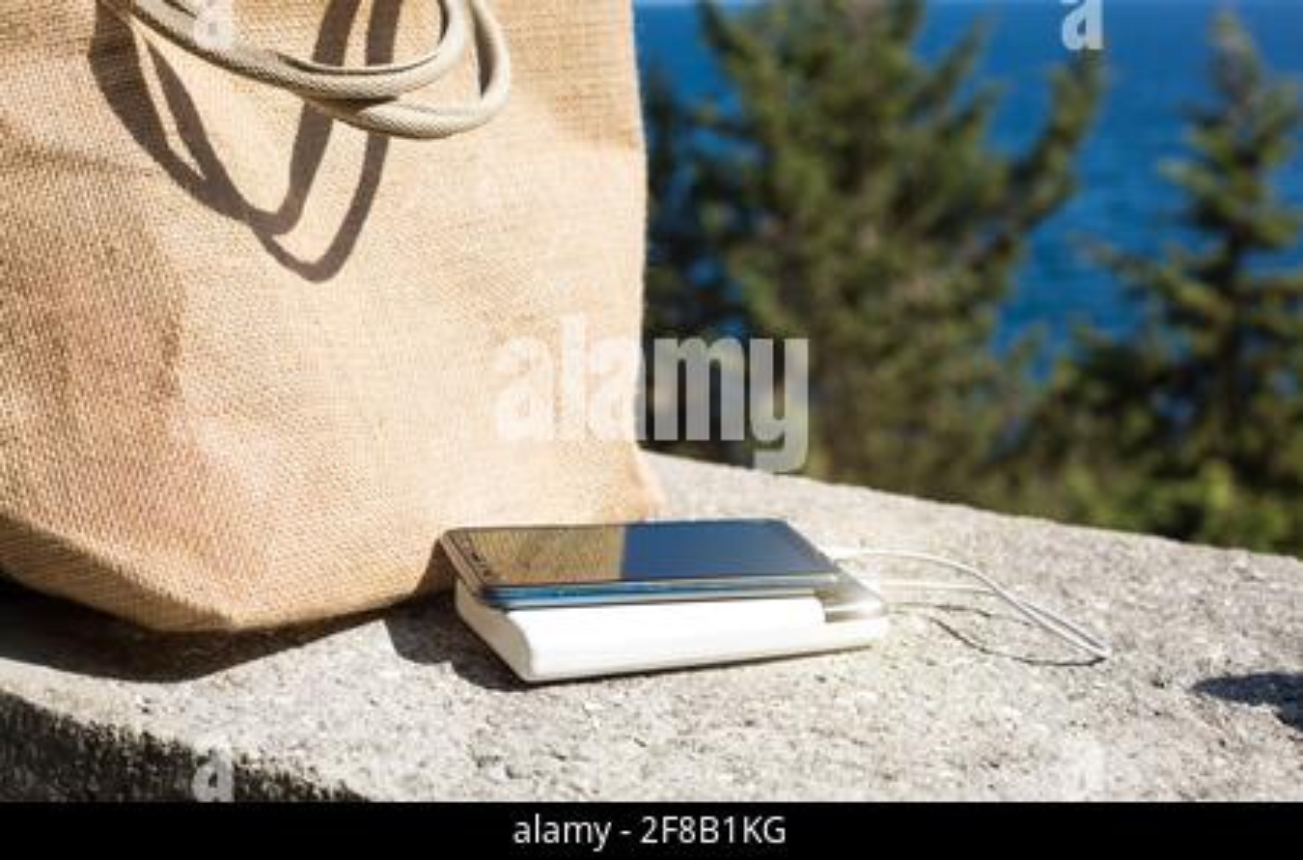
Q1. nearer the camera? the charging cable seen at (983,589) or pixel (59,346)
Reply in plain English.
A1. Should be pixel (59,346).

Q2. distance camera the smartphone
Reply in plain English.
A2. Roughly 39.3 inches from the viewpoint.

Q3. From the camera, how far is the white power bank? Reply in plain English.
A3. I'd say 38.0 inches.

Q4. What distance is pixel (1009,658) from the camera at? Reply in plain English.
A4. I'd say 39.4 inches.

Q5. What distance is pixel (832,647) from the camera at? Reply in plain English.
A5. Looks like 39.2 inches.

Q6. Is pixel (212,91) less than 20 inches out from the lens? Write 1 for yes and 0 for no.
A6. 0

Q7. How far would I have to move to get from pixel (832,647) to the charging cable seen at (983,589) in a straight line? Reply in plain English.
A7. approx 4.2 inches

